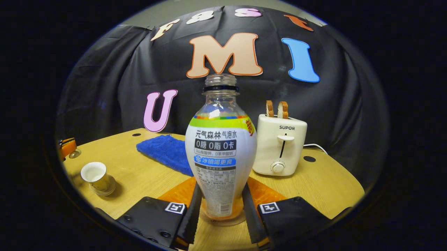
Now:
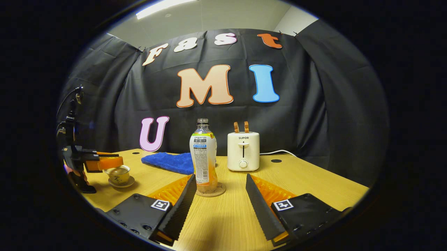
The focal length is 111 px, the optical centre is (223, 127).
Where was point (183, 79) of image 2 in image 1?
[197, 46]
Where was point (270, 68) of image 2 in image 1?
[306, 45]
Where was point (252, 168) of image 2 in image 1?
[287, 173]
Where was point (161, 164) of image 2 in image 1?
[158, 155]
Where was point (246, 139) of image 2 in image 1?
[290, 130]
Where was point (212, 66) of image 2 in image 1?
[234, 34]
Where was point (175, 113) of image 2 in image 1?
[185, 85]
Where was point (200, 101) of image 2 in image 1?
[218, 71]
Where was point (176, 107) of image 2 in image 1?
[186, 78]
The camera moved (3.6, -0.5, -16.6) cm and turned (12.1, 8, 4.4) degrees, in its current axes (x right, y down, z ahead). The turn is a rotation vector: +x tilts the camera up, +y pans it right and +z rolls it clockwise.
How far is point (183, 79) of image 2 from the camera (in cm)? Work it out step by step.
Match in image 1: (197, 46)
Lens distortion: too large to triangulate
Estimated depth ≈ 70.1 cm
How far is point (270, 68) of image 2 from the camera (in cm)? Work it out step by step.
Match in image 1: (306, 45)
Lens distortion: too large to triangulate
Estimated depth ≈ 61.2 cm
